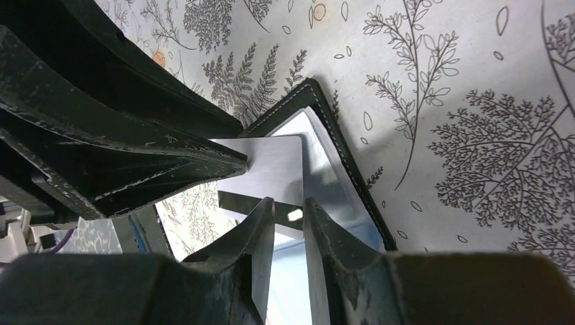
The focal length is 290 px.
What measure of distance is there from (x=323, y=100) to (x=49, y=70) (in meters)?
0.108

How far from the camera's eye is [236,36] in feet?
0.595

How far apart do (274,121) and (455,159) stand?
0.093 meters

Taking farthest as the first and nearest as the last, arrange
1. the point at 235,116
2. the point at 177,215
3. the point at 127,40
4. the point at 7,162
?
the point at 177,215 > the point at 235,116 > the point at 127,40 > the point at 7,162

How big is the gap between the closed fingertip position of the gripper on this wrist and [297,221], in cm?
2.0

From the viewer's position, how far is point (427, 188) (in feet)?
0.406

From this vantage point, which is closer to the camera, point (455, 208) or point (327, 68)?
point (455, 208)

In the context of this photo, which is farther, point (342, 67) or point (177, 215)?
point (177, 215)

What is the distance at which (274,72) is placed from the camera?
0.545 feet

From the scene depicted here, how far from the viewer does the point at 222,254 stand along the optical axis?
76 mm

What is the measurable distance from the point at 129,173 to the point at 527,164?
0.552 ft

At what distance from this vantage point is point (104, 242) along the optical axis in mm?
408

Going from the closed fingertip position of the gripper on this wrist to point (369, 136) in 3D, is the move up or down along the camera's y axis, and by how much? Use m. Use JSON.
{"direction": "up", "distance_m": 0.032}

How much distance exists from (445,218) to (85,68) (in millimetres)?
167

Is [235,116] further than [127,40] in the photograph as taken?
Yes

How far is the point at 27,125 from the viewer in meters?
0.100

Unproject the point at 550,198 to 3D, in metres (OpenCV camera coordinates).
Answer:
(0.089, 0.011, 0.098)

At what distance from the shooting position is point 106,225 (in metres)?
0.392

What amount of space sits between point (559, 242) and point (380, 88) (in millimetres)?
85

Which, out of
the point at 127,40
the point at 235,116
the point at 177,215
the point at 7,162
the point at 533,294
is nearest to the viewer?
the point at 533,294

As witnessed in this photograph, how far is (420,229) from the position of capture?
0.128m

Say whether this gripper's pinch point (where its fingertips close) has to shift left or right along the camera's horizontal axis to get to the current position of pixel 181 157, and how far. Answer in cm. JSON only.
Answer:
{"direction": "left", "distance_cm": 5.5}

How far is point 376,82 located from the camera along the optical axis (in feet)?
0.427

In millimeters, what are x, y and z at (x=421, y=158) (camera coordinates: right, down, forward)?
(55, -3, 124)

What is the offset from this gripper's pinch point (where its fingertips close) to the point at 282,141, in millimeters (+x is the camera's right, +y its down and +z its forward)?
(-3, -32, 13)

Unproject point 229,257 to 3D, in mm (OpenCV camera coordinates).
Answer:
(-15, 23, 73)

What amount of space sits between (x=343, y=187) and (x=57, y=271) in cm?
12.6
